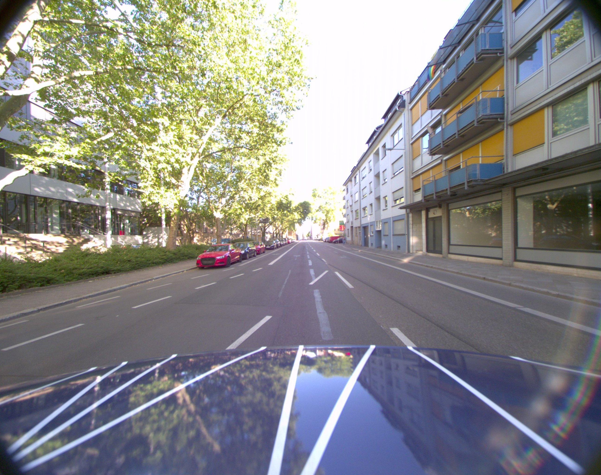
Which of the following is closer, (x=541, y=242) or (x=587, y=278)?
(x=587, y=278)

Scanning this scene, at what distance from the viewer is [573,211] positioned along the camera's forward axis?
1259 centimetres

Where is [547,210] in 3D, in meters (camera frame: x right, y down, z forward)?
(14.85, -1.60, 12.61)

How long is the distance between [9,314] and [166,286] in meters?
3.70

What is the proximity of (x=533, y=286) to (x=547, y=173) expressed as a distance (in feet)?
12.0

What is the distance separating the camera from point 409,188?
56.2ft

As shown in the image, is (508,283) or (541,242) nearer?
(508,283)

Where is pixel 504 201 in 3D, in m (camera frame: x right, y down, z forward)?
(8.80, -1.52, 9.07)

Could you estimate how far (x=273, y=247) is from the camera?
1245 inches

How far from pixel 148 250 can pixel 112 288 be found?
684 cm

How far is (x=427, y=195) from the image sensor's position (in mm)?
12339

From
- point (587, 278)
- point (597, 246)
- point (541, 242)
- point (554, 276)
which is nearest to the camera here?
point (587, 278)

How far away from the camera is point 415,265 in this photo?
1209 cm

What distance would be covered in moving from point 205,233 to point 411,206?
47807mm

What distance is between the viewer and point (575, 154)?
6763 mm

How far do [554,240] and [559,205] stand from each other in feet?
7.00

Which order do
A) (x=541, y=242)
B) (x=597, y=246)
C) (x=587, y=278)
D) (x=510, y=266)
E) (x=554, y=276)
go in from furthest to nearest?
(x=597, y=246), (x=541, y=242), (x=510, y=266), (x=554, y=276), (x=587, y=278)

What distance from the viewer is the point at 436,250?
13.9 metres

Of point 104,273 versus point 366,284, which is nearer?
point 366,284

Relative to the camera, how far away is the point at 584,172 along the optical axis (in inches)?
255

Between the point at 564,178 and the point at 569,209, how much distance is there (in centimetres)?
929

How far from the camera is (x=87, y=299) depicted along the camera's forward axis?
656cm

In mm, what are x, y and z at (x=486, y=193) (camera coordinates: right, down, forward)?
(8683, -2034, 9844)
